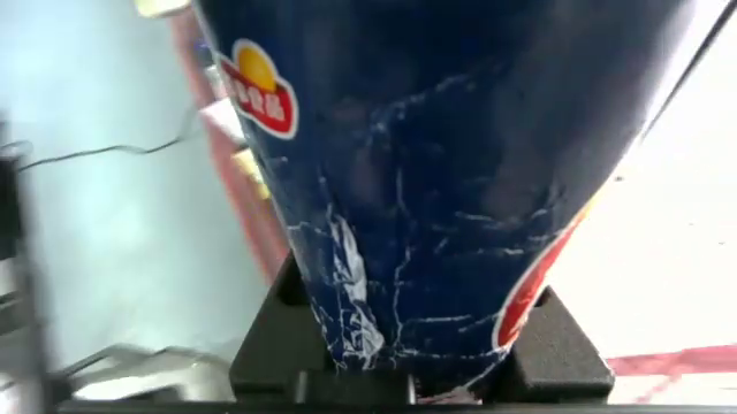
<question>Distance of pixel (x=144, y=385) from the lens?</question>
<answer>approximately 0.708 meters</answer>
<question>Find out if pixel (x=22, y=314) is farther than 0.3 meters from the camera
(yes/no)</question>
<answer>yes</answer>
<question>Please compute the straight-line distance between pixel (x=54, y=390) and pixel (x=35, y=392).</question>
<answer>approximately 0.016 meters</answer>
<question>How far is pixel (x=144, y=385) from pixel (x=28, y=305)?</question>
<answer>approximately 0.369 meters</answer>
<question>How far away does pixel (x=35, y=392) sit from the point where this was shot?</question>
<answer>approximately 0.369 meters</answer>
